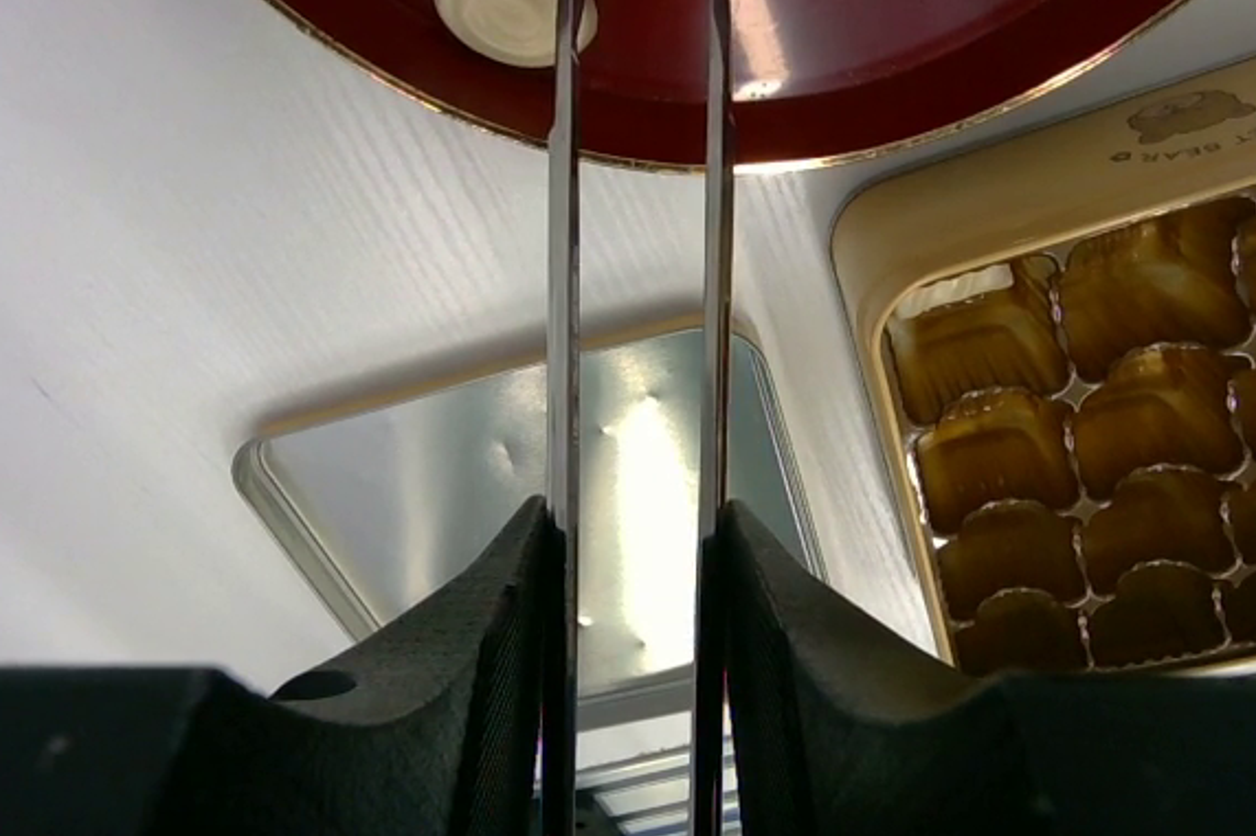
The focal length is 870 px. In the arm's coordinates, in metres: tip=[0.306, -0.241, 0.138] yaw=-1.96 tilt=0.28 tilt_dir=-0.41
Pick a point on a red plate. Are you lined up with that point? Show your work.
Red plate: pixel (899, 18)
Spot straight below the gripper: (635, 234)
Gap right in the image ≈ 0.065 m
Gap up in the image ≈ 0.059 m
Image right, in the arm's axes = (cos(yaw), sin(yaw)) = (cos(-1.96), sin(-1.96)) = (-0.379, -0.925)
Image up, in the arm's axes = (-sin(yaw), cos(yaw)) = (0.925, -0.379)
Move = gap right × image right + gap up × image up = 0.065 × (-0.379, -0.925) + 0.059 × (0.925, -0.379) = (0.030, -0.082) m
New position = tip + move = (0.306, -0.241) + (0.030, -0.082) = (0.336, -0.323) m
Distance to move = √(0.030² + (-0.082)²) = 0.087 m
Lined up (within 0.02 m)? 0.087 ≥ 0.02, so no
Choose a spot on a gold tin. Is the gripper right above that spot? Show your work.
Gold tin: pixel (1099, 303)
Spot straight below the gripper: (635, 234)
Gap right in the image ≈ 0.125 m
Gap up in the image ≈ -0.008 m
Image right, in the arm's axes = (cos(yaw), sin(yaw)) = (cos(-1.96), sin(-1.96)) = (-0.379, -0.925)
Image up, in the arm's axes = (-sin(yaw), cos(yaw)) = (0.925, -0.379)
Move = gap right × image right + gap up × image up = 0.125 × (-0.379, -0.925) + (-0.008) × (0.925, -0.379) = (-0.055, -0.113) m
New position = tip + move = (0.306, -0.241) + (-0.055, -0.113) = (0.251, -0.354) m
Distance to move = √((-0.055)² + (-0.113)²) = 0.126 m
Lined up (within 0.02 m)? 0.126 ≥ 0.02, so no
